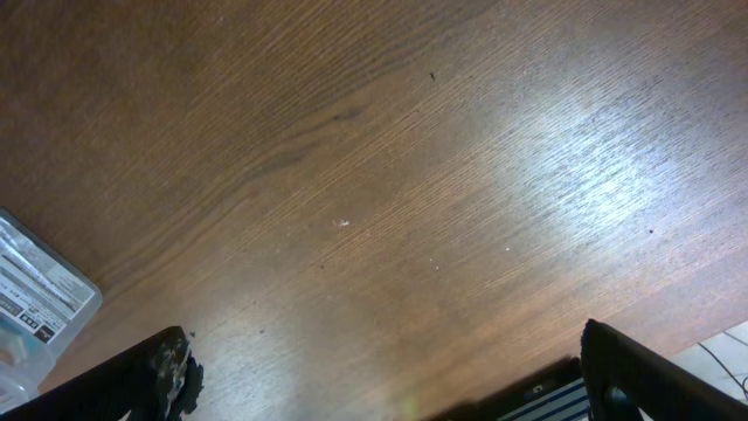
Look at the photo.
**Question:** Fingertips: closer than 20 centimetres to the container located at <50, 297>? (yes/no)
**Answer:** no

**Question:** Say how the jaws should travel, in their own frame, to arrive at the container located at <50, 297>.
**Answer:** left by 22.8 centimetres, then down by 9.6 centimetres, then forward by 14.3 centimetres

